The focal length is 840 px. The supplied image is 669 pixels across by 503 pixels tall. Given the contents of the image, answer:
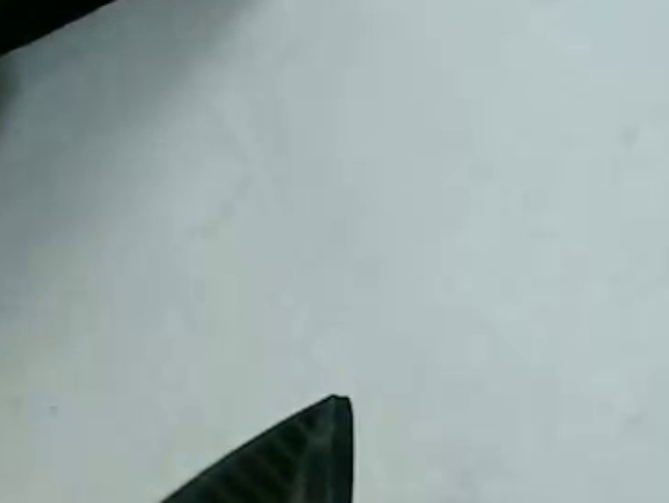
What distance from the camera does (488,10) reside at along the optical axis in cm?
29.7

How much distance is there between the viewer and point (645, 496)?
0.604ft

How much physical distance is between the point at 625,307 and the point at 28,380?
0.172 metres

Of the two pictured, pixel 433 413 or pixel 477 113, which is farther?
pixel 477 113

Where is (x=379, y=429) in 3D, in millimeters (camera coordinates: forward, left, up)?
(212, -12, -45)

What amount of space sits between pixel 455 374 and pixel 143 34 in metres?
0.207

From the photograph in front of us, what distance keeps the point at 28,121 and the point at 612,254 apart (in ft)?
0.745

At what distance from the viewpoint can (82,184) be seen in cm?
30.1

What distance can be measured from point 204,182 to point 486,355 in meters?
0.119

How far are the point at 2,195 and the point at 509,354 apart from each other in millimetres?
195

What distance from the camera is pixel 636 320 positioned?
0.210 m

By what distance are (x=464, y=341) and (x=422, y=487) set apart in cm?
4.1

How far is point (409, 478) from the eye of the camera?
0.202 meters

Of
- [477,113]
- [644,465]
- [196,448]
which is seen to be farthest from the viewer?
[477,113]

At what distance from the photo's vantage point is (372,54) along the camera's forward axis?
0.300 m

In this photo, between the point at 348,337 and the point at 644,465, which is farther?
the point at 348,337

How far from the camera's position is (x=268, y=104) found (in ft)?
0.983

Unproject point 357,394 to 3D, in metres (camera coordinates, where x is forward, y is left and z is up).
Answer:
(0.219, -0.006, -0.038)

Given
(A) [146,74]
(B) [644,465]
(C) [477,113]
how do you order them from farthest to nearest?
1. (A) [146,74]
2. (C) [477,113]
3. (B) [644,465]

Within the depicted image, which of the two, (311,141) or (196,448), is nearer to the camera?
(196,448)

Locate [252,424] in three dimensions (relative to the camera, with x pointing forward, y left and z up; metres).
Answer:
(0.222, 0.022, -0.046)

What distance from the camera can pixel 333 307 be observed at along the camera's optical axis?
238 mm

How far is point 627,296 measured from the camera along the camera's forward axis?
21.5 centimetres
